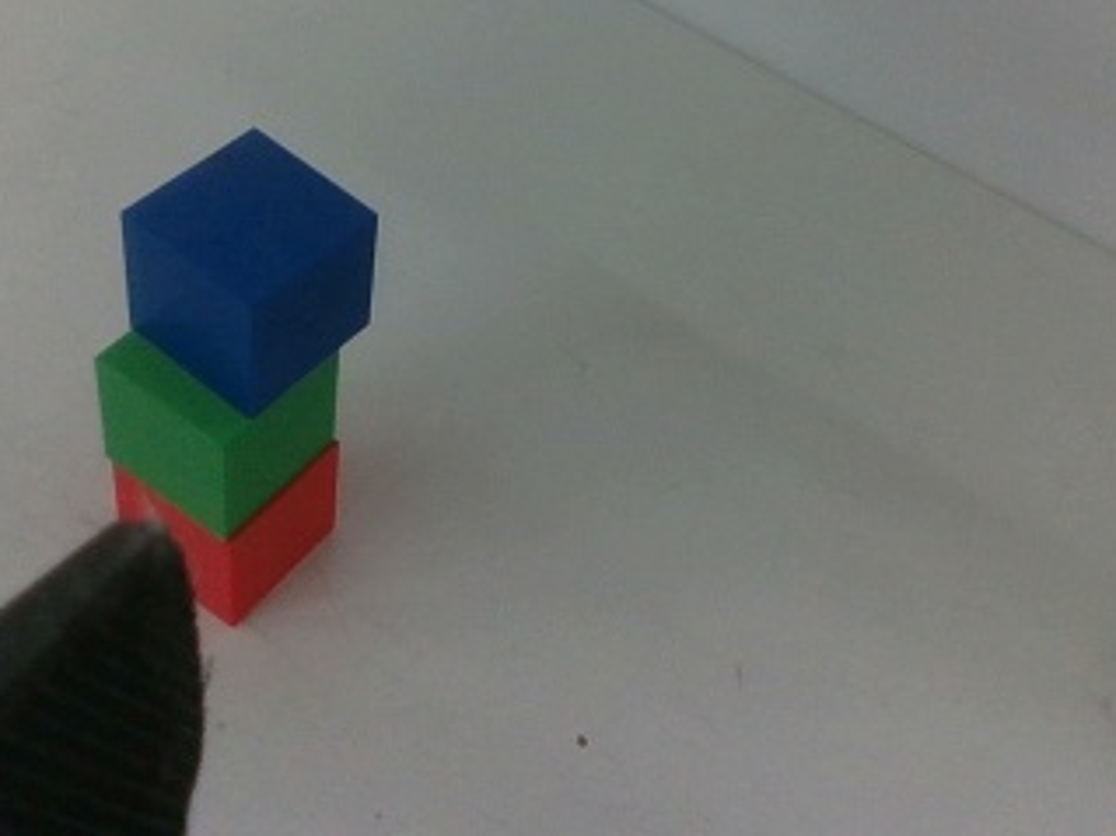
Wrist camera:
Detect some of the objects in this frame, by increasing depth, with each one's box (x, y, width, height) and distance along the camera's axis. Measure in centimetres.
- blue cube: [122, 129, 256, 287]; 43.2 cm
- green cube: [94, 332, 245, 203]; 45.5 cm
- red cube: [112, 441, 227, 185]; 49.4 cm

